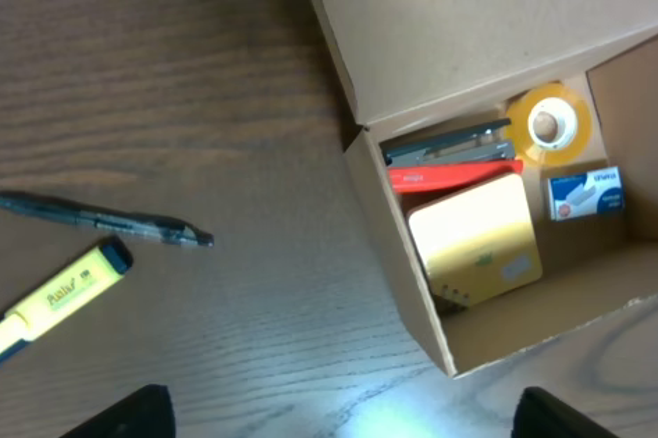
<question>To slide the tape roll to the nearest side edge of the photo, which way should it move, left or right? Format: JSON</question>
<answer>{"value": "right"}</answer>
<question>If the hand sits mid-frame, which side of it, left or right, has more room to spare because of the tape roll? Format: JSON</question>
<answer>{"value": "left"}</answer>
